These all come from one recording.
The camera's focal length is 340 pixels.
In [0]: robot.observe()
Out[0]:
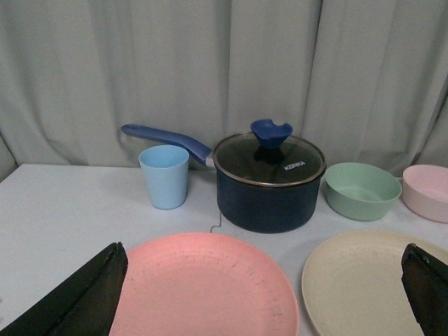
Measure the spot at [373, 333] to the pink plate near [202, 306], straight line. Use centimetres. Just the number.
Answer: 18.8
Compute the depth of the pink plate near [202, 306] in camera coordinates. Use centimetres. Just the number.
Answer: 38.9
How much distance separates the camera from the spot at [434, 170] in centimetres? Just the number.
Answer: 59.6
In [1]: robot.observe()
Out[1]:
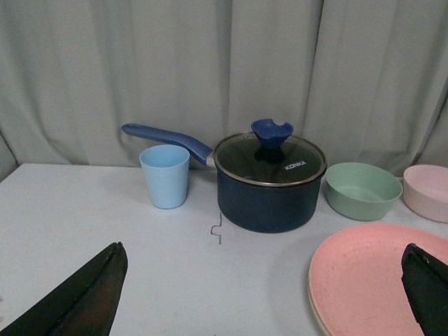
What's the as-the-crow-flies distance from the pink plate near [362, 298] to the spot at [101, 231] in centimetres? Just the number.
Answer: 36.4
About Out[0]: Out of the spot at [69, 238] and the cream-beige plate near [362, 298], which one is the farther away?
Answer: spot at [69, 238]
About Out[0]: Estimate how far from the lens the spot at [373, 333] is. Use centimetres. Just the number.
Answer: 35.1
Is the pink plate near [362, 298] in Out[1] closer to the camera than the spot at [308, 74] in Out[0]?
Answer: Yes.
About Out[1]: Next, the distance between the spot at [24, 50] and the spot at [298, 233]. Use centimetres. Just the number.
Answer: 50.4
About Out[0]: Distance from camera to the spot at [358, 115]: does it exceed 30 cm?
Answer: Yes.
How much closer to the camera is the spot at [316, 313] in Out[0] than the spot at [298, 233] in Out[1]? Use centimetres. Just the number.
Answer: 13.9
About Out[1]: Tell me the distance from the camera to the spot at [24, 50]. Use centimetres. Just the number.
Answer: 52.5
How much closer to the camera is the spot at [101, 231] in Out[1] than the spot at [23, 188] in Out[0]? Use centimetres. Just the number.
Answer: 9.3
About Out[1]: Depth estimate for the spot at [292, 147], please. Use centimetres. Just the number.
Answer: 53.0
